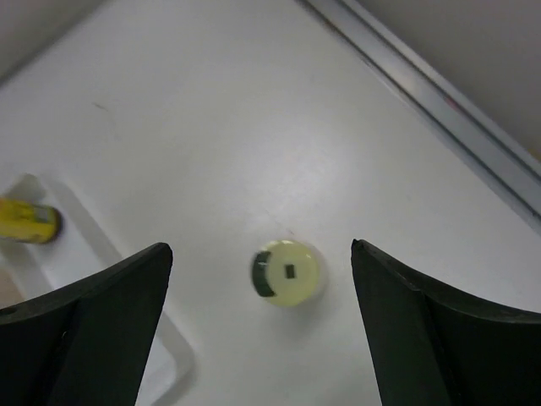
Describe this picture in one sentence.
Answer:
A small round pale object with dark marks sits on a white surface between two black gripper fingers, with a white tray holding a yellow item at the left.
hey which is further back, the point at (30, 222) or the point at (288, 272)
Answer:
The point at (30, 222)
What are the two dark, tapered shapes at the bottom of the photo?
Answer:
They are the fingers of a gripper.
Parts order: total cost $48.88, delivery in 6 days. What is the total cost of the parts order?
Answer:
$48.88
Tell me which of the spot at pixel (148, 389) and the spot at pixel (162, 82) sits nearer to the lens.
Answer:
The spot at pixel (148, 389)
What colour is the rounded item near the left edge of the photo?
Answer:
Yellow, with a dark patch
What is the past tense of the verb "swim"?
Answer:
Swam
